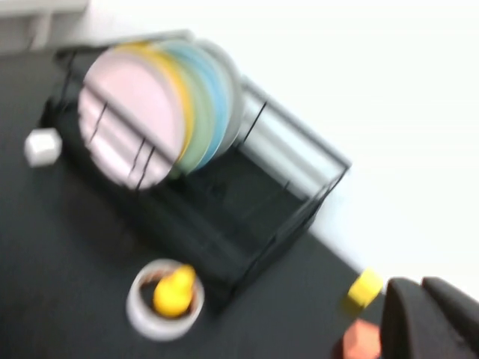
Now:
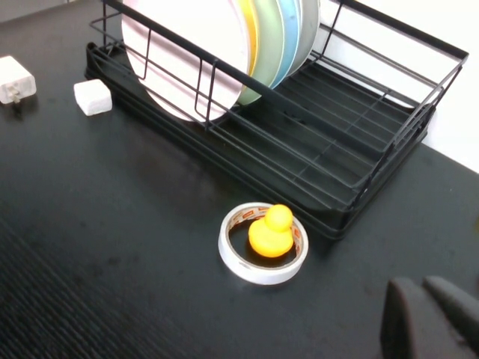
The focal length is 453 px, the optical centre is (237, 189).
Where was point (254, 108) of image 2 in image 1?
[180, 180]
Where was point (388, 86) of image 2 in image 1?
[288, 179]
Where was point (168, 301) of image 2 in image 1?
[78, 341]
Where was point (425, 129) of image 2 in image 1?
[312, 218]
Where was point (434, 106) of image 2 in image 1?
[321, 202]
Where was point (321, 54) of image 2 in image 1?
[242, 143]
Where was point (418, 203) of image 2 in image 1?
[295, 280]
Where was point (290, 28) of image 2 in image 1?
[218, 128]
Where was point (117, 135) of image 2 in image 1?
[56, 188]
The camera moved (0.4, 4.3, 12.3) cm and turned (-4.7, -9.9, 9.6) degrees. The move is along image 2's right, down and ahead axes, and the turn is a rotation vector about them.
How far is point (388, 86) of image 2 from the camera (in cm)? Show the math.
Match in image 1: (288, 179)
Lens distortion: small
Without the rotation = (288, 179) rotated by (4.7, 9.9, -9.6) degrees = (364, 125)
Disparity in y = 125 - 86 = 39 px
Pixels from centre = 125 - 189 = -64 px
Depth = (focal length × move down - pixels from centre × move ahead) / disparity = (453 × 4.3 - (-64) × 12.3) / 39 = (1947.9 - (-787.2)) / 39 = 2735.1 / 39 = 70.1 cm
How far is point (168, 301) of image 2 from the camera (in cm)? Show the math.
Match in image 1: (78, 341)
Lens distortion: small
Without the rotation = (78, 341) rotated by (4.7, 9.9, -9.6) degrees = (187, 312)
Disparity in x = 187 - 168 = 19 px
Pixels from centre = 187 - 237 = -50 px
Depth = (focal length × move right - pixels from centre × move ahead) / disparity = (453 × 0.4 - (-50) × 12.3) / 19 = (181.2 - (-615)) / 19 = 796.2 / 19 = 41.9 cm
